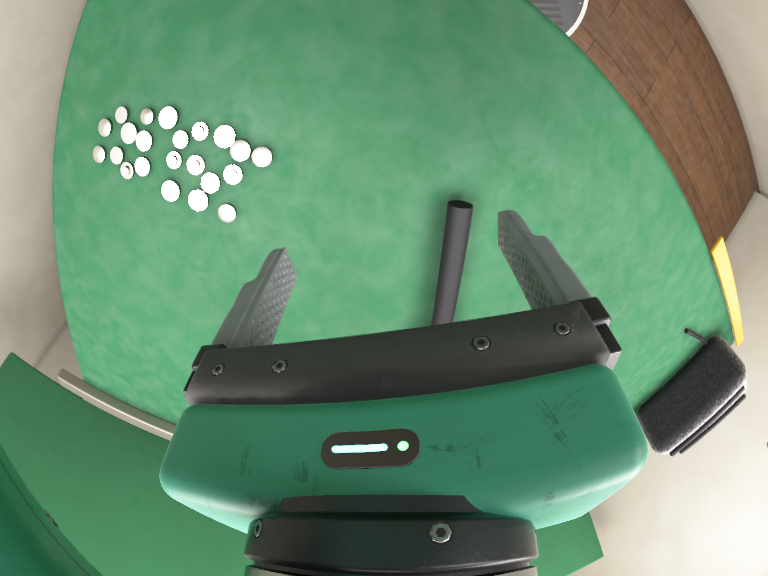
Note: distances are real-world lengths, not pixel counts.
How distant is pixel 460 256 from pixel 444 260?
2.2 centimetres

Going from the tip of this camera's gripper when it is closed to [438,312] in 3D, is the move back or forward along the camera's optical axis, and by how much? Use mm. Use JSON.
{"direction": "forward", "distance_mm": 286}

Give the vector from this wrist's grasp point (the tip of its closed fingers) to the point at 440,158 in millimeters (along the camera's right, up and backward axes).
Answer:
(64, 132, -194)

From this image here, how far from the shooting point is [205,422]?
0.065 metres

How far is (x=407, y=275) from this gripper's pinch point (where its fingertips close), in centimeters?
29.0

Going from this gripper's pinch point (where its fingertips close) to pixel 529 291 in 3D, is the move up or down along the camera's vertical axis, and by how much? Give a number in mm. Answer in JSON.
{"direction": "down", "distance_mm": 24}

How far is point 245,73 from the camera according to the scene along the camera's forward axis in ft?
0.910

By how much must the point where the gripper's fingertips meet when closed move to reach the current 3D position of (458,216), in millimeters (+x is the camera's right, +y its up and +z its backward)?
(84, 62, -200)

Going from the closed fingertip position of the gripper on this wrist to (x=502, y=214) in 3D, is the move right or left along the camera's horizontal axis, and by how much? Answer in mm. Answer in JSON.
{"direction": "right", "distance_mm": 54}

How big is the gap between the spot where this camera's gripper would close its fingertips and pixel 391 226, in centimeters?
24.9

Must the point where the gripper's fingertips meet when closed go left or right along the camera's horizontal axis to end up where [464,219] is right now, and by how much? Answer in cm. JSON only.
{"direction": "right", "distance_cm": 9.2}

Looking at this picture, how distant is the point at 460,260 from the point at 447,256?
0.70 inches

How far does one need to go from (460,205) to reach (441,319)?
0.168m

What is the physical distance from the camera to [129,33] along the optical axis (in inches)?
8.31

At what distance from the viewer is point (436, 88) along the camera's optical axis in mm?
307

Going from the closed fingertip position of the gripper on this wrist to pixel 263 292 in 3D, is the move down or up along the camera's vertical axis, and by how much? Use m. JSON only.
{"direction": "down", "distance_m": 0.025}

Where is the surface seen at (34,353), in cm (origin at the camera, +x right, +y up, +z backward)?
(-199.9, -37.5, -100.0)

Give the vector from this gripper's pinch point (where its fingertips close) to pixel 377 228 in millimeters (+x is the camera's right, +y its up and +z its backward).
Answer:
(-12, 54, -243)

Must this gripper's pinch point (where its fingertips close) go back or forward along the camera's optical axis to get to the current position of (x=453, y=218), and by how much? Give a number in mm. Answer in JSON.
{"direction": "forward", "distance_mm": 205}

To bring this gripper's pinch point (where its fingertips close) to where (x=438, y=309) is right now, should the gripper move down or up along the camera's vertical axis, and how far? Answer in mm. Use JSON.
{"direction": "down", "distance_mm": 53}
